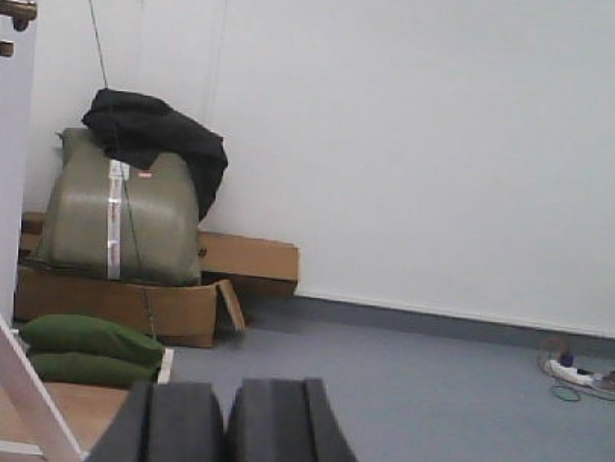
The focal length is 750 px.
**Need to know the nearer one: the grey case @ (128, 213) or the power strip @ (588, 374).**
The grey case

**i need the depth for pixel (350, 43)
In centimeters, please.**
About 324.9 cm

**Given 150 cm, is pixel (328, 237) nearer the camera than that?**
No

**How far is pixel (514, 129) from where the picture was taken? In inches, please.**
About 133.7 in

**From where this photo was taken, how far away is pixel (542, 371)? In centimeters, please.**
About 331.1 cm

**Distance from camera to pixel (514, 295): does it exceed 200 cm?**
Yes

